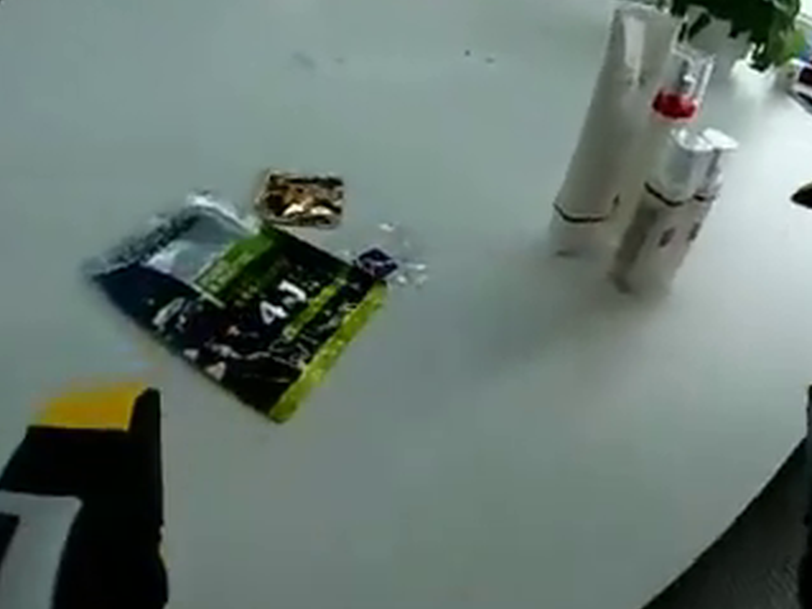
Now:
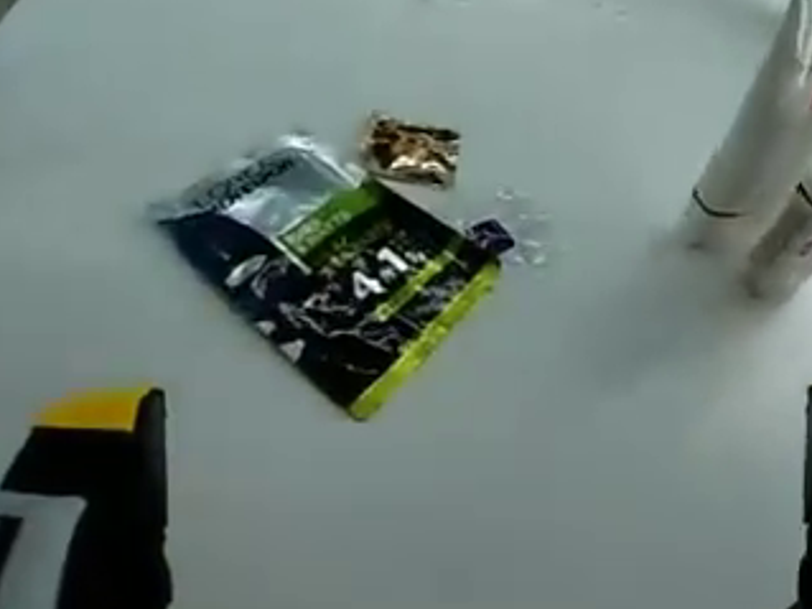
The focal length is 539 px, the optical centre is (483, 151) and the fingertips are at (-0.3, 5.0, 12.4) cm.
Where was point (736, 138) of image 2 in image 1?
[584, 152]
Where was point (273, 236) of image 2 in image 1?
[189, 280]
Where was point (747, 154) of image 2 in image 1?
[596, 164]
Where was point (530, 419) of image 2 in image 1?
[426, 409]
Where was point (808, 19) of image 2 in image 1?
[630, 35]
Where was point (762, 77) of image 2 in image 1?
[598, 94]
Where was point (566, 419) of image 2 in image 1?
[458, 406]
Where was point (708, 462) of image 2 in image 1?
[597, 434]
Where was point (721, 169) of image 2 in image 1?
[574, 181]
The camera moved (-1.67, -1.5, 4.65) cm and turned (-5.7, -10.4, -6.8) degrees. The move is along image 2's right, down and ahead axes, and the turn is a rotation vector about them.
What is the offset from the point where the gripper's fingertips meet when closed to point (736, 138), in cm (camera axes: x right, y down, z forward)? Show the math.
Same point in image 1: (584, 152)
Lens distortion: too large to triangulate
Estimated depth ≈ 30.0 cm
Right of the camera ≈ 15.3 cm
Down from the camera ≈ -0.8 cm
Offset = (right, down, depth) - fingertips = (15.3, -0.8, 30.0) - (-0.3, 5.0, 12.4) = (15.6, -5.8, 17.6) cm
Between the fingers? no
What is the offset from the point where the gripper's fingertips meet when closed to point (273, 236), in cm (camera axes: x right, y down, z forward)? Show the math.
Same point in image 1: (189, 280)
Lens distortion: too large to triangulate
Estimated depth ≈ 26.3 cm
Right of the camera ≈ -11.0 cm
Down from the camera ≈ 4.4 cm
Offset = (right, down, depth) - fingertips = (-11.0, 4.4, 26.3) - (-0.3, 5.0, 12.4) = (-10.7, -0.6, 13.9) cm
Between the fingers? no
